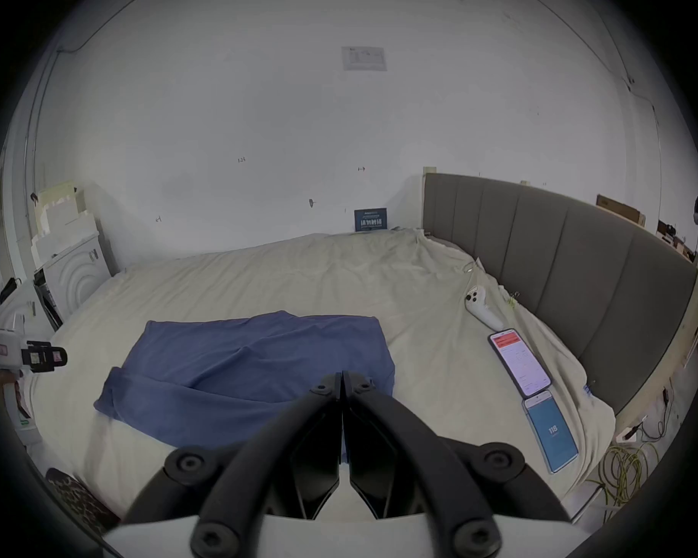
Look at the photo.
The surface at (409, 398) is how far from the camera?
31.0 cm

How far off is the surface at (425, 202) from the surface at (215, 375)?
109.4 cm

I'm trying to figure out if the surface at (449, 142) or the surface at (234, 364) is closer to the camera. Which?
the surface at (234, 364)

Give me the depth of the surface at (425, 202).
101.0 cm

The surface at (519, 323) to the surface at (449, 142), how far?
106.5 cm

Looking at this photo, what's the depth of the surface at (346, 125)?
90.8 cm

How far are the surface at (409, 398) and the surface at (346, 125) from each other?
113.7 cm

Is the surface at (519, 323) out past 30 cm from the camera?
yes

